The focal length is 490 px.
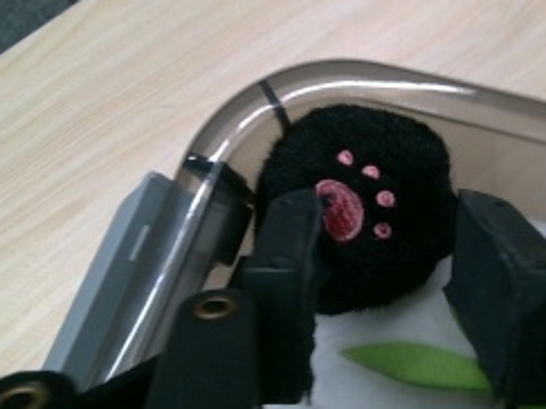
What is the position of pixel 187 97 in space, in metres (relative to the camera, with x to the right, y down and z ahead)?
(-0.045, -0.058, 0.274)

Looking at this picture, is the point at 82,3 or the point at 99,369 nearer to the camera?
the point at 99,369

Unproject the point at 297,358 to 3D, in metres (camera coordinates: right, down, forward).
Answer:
(0.004, 0.024, 0.077)

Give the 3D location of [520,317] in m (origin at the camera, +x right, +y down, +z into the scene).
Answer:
(0.038, 0.017, 0.070)

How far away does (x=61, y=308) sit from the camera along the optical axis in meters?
0.255

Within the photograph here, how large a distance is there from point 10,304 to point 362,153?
23.2 centimetres

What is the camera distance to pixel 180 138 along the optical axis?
0.876 ft

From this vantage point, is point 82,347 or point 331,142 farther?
point 82,347

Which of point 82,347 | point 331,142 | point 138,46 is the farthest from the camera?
point 138,46

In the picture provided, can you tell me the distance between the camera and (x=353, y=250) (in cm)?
9.4

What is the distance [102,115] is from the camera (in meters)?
0.282

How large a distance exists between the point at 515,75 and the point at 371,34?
0.079 metres

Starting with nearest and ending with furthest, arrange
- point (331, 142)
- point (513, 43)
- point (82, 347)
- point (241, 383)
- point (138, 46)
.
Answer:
point (241, 383) < point (331, 142) < point (82, 347) < point (513, 43) < point (138, 46)

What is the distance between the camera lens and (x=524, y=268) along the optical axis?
6.9 centimetres

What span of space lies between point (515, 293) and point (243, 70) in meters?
0.225

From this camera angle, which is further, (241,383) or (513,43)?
(513,43)

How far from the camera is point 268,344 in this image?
76mm

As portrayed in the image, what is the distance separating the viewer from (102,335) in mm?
115

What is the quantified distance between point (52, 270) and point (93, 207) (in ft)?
0.120

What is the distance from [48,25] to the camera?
0.310 m

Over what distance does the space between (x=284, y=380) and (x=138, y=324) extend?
0.048 metres

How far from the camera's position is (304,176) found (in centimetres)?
9.5

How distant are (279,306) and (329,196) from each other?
27mm
